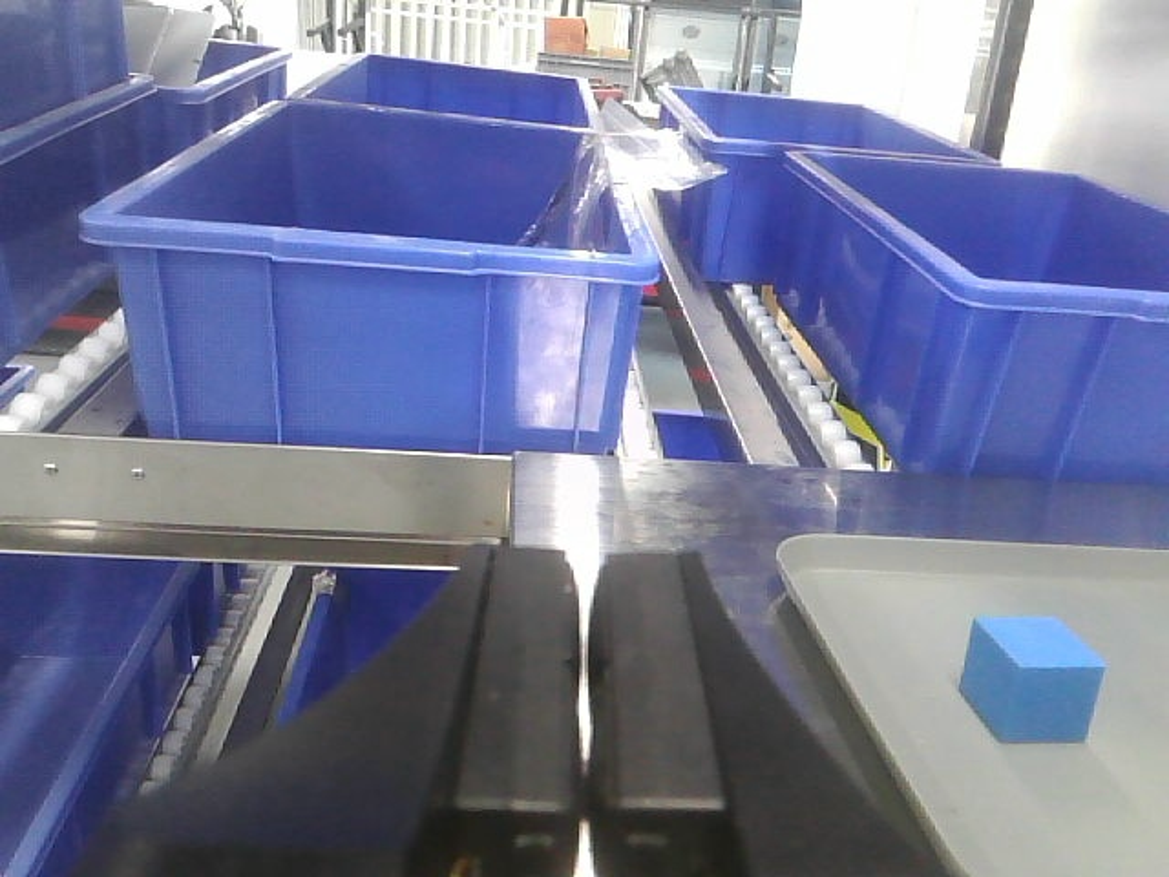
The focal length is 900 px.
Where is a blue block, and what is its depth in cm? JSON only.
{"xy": [1032, 676], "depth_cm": 33.6}
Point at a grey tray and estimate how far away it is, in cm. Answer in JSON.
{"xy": [890, 607], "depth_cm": 43.4}
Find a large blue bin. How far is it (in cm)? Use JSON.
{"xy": [983, 306], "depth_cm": 58.0}
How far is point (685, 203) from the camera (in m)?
1.137
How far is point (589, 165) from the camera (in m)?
0.877
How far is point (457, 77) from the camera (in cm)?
135.0
